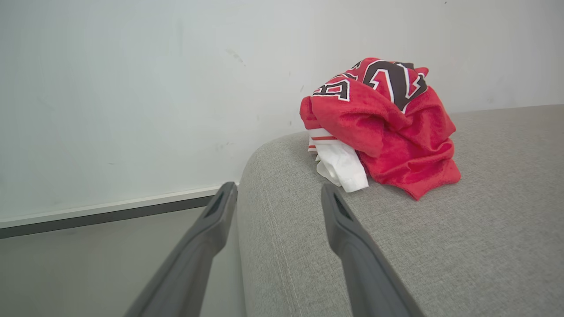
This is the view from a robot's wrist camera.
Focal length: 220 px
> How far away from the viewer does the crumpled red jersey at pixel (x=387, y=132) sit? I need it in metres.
0.21 metres, roughly.
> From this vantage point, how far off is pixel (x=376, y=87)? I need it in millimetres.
Its depth is about 194 millimetres.
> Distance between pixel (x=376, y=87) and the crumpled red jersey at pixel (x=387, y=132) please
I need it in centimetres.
Around 5 centimetres, point to point.
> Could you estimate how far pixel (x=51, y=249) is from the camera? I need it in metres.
That's 0.56 metres.
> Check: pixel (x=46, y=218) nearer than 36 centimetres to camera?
no
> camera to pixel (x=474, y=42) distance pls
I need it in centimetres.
It's about 58 centimetres away.
